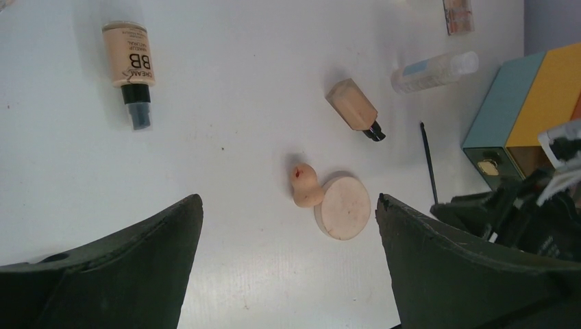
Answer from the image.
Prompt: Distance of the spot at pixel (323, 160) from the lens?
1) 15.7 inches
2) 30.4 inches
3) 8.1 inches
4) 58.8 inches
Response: 1

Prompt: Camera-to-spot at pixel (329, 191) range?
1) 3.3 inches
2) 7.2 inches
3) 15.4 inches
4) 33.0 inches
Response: 3

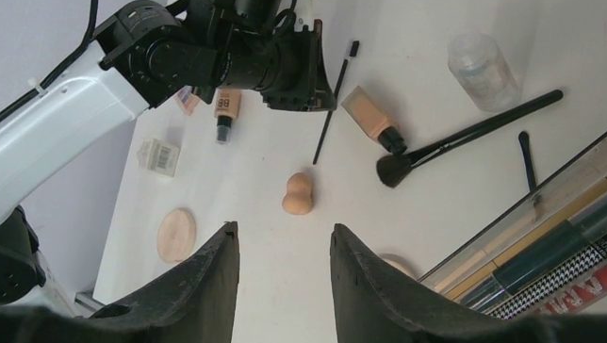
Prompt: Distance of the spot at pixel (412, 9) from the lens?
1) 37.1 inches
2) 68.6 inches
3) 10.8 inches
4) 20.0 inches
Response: 4

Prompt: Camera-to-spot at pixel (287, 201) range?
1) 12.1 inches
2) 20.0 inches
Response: 2

